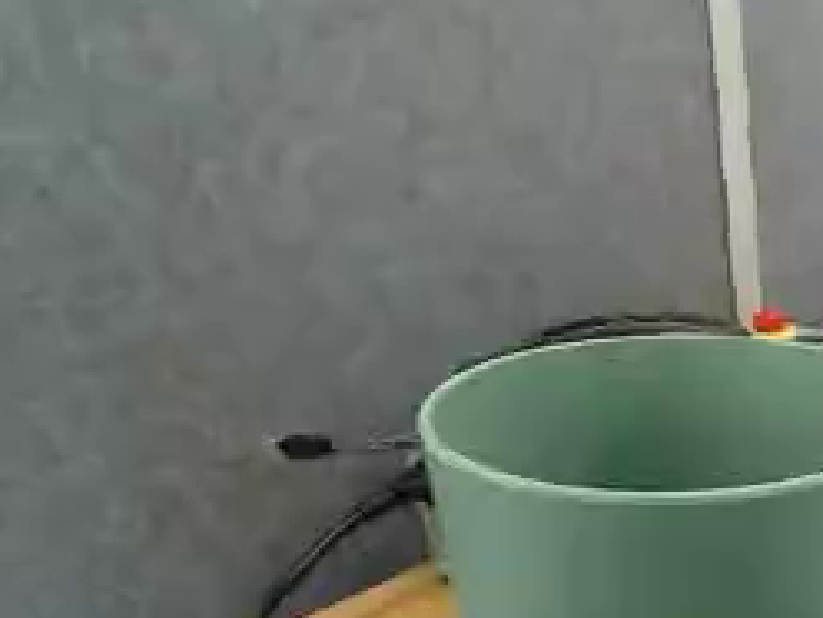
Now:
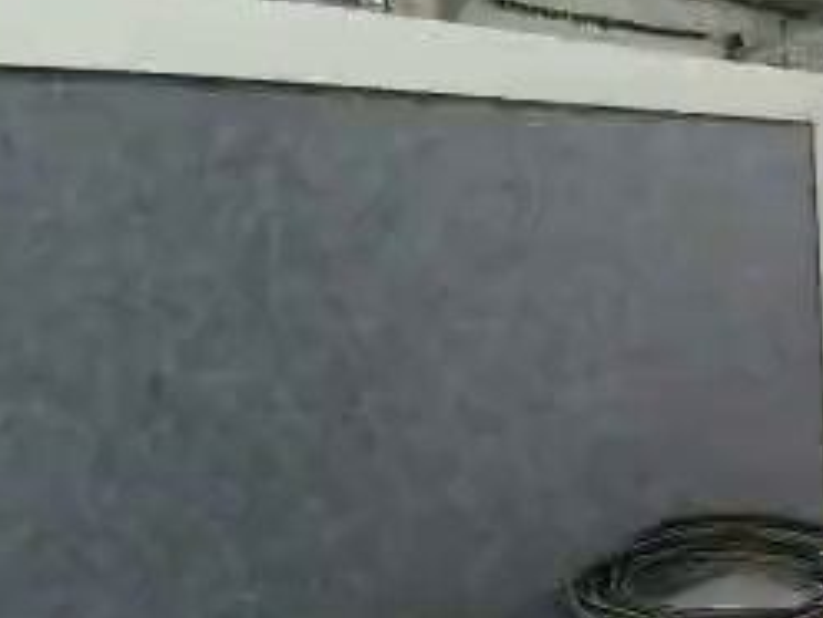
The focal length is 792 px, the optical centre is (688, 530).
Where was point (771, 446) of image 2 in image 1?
[668, 252]
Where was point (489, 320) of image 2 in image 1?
[336, 89]
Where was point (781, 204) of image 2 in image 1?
out of view
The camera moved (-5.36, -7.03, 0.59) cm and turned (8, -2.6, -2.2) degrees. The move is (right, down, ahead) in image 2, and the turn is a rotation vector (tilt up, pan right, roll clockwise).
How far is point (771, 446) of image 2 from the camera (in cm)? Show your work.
Same point in image 1: (668, 252)
Lens distortion: small
Without the rotation = (668, 252) rotated by (-8, 2.6, 2.2) degrees = (712, 371)
Parallax in y = 371 − 446 = -75 px
Pixels from centre = 371 − 530 = -159 px
Depth = (focal length × move down − pixels from centre × move ahead) ÷ parallax = (792 × (-7.03) − (-159) × 0.59) ÷ (-75) = (-5567.76 − (-93.81)) ÷ (-75) = -5473.95 ÷ (-75) = 73.0 cm
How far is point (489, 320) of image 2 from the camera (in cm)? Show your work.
Same point in image 1: (336, 89)
Lens distortion: small
Without the rotation = (336, 89) rotated by (-8, 2.6, 2.2) degrees = (413, 219)
Parallax in y = 219 − 320 = -101 px
Pixels from centre = 219 − 530 = -311 px
Depth = (focal length × move down − pixels from centre × move ahead) ÷ parallax = (792 × (-7.03) − (-311) × 0.59) ÷ (-101) = (-5567.76 − (-183.49)) ÷ (-101) = -5384.27 ÷ (-101) = 53.3 cm
